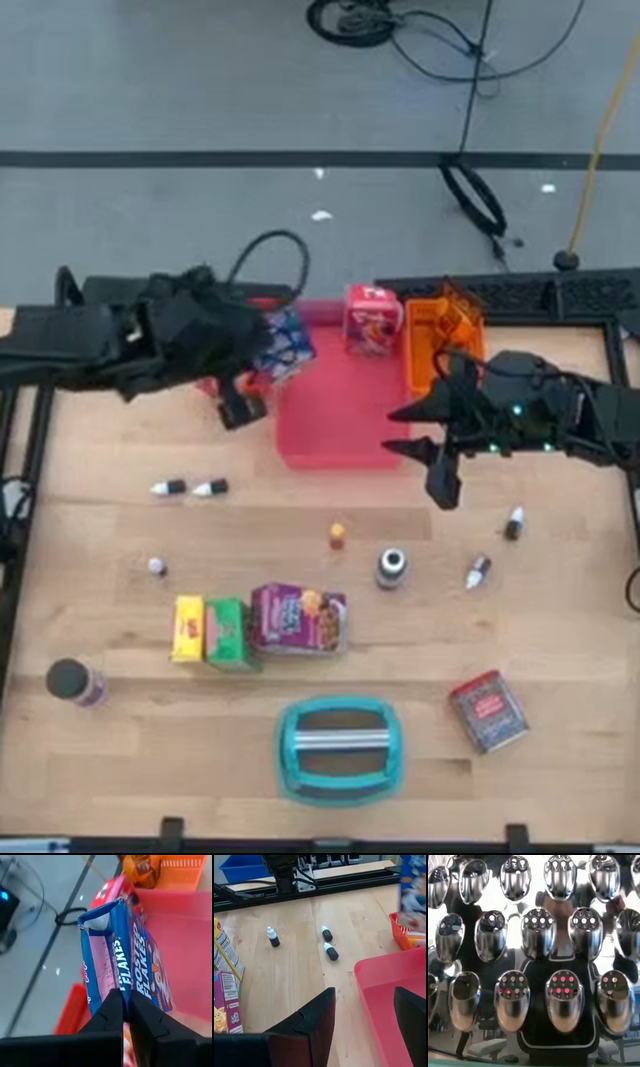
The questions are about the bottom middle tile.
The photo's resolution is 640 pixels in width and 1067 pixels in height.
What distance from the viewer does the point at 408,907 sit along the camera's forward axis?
0.232 m

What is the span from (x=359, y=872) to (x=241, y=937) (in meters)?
0.412

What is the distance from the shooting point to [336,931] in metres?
0.458

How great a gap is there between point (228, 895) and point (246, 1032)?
15.76 inches

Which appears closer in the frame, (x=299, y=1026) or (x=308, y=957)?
(x=299, y=1026)

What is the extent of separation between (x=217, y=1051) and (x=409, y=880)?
24.3 cm

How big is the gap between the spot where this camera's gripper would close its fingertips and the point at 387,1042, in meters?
0.205

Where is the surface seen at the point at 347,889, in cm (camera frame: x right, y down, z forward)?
(8.6, -21.6, 57.5)

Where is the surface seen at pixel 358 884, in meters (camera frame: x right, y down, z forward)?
(0.116, -0.233, 0.566)

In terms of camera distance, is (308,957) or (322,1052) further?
(308,957)

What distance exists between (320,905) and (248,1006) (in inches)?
12.82

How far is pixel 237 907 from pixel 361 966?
0.446 meters

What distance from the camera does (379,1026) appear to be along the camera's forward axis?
0.287m

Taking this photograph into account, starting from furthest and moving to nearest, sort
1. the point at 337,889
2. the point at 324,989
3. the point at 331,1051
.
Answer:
1. the point at 337,889
2. the point at 324,989
3. the point at 331,1051

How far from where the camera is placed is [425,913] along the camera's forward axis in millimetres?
219

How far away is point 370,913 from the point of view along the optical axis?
1.597ft

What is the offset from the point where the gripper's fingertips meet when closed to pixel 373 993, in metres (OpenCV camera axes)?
(0.069, 0.039, 0.221)

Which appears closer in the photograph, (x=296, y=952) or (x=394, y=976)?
(x=394, y=976)

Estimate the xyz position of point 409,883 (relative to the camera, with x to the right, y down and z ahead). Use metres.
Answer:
(0.107, -0.093, 0.215)

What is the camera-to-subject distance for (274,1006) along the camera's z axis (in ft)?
1.129

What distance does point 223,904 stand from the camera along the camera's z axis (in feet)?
1.900

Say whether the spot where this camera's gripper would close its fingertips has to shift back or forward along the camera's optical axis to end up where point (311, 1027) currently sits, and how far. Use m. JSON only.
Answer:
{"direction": "back", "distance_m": 0.044}

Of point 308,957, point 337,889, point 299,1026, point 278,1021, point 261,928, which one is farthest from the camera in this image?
point 337,889

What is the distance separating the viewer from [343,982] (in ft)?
1.162

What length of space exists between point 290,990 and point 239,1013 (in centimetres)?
9.5

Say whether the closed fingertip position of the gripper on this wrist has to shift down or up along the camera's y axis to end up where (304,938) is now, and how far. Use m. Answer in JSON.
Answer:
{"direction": "up", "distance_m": 0.071}

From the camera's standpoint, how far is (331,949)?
393 millimetres
